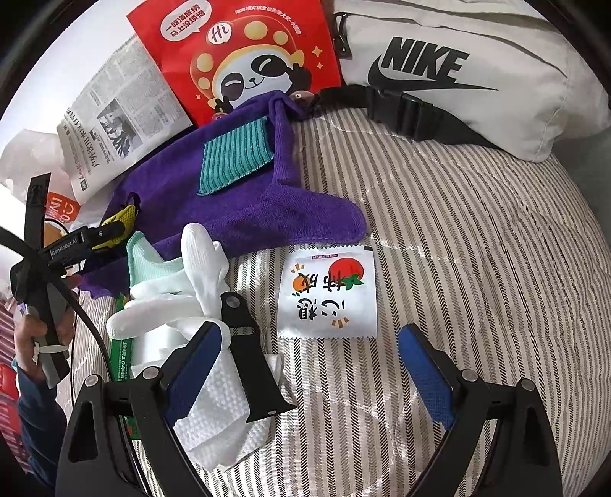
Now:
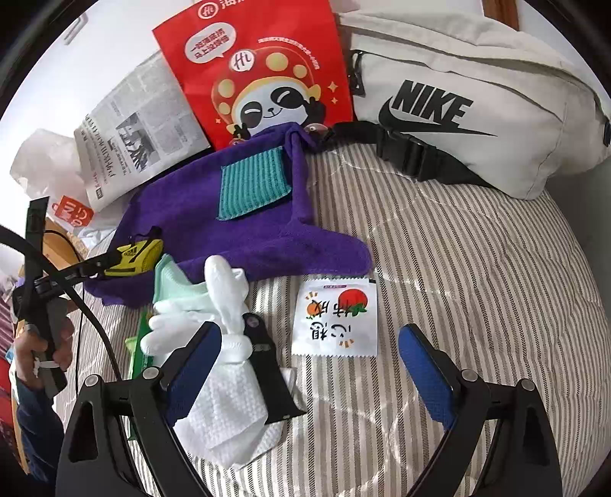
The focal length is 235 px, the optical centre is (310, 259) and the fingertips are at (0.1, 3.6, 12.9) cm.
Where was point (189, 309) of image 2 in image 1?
[165, 292]
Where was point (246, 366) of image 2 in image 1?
[224, 354]
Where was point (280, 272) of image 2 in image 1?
[262, 243]
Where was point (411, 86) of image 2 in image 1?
[400, 43]
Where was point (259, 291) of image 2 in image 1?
[241, 268]
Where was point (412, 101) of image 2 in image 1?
[403, 58]
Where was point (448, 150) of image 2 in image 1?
[445, 107]
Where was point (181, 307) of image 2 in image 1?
[157, 290]
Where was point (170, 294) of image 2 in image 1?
[145, 276]
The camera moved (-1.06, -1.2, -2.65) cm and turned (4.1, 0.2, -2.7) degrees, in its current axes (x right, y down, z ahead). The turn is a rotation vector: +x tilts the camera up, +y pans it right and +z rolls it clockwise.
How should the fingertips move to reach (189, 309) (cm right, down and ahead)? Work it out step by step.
Same point in image 1: (165, 292)
Lens distortion: too large to triangulate
Depth by eye: about 16.9 cm
Right of the camera: about -9.7 cm
Down from the camera: about 4.1 cm
Offset = (right, down, depth) - fingertips = (-9.7, 4.1, 16.9) - (0.1, 3.6, 12.9) = (-9.8, 0.5, 4.0) cm
Between the fingers? no
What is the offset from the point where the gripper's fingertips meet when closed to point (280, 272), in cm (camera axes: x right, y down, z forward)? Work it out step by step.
Same point in image 1: (262, 243)
Lens distortion: small
Corrected for the turn = (262, 243) rotated by (-4.1, -0.2, 2.7) degrees = (262, 258)
Shift in x = 262 - 280 = -18 px
Pixels from centre = 262 - 310 = -48 px
Depth = (focal length * move right - pixels from centre * move ahead) / shift = (235 * (-1.06) - (-48) * (-2.65)) / (-18) = (-249.1 - 127.2) / (-18) = -376.3 / (-18) = 20.9 cm
Right of the camera = (x - centre x) * depth / focal length = (280 - 310) * 20.9 / 235 = -2.7 cm
Down from the camera = (y - centre y) * depth / focal length = (272 - 259) * 20.9 / 235 = 1.2 cm
Offset = (right, down, depth) - fingertips = (-2.7, 1.2, 20.9) - (0.1, 3.6, 12.9) = (-2.8, -2.4, 8.0) cm
Between the fingers? no
